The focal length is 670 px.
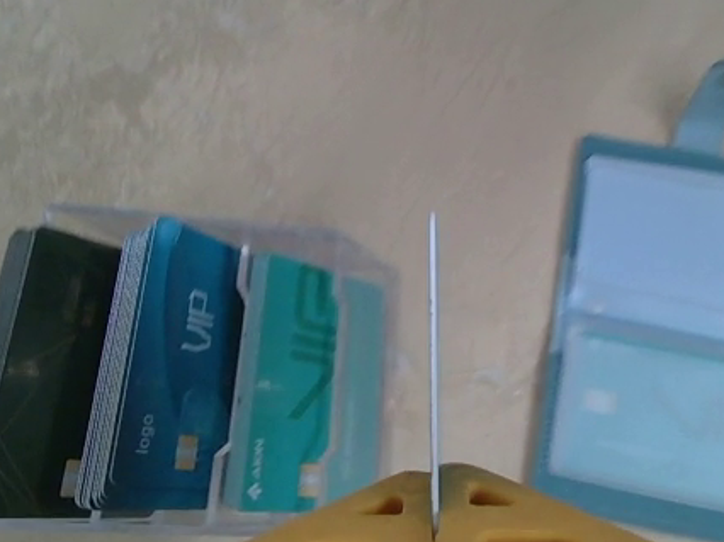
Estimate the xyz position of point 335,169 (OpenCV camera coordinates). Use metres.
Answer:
(-0.011, -0.046, 0.300)

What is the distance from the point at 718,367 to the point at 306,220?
18.1 cm

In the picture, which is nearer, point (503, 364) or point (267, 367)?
point (267, 367)

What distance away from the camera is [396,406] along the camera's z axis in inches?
10.41

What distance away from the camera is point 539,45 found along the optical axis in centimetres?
31.0

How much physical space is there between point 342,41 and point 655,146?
0.16m

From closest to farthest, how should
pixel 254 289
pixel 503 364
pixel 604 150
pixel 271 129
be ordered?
pixel 254 289 < pixel 503 364 < pixel 604 150 < pixel 271 129

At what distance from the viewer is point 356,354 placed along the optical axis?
0.832ft

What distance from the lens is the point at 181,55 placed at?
1.075ft

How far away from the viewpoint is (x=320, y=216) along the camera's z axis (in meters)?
0.29

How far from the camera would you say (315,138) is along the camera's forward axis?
0.31m

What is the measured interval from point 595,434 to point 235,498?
133 mm

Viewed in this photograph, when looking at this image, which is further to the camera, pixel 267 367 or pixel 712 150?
pixel 712 150

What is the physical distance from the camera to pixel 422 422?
262 mm

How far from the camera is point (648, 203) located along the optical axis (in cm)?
27.4

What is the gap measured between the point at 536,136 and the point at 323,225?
0.342 feet

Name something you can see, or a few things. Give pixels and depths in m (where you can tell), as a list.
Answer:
- clear card stand [213, 221]
- card holder [680, 216]: 0.271 m
- pocket card [663, 420]: 0.245 m

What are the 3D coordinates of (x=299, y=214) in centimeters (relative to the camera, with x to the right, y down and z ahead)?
(-2.7, -2.5, 29.4)
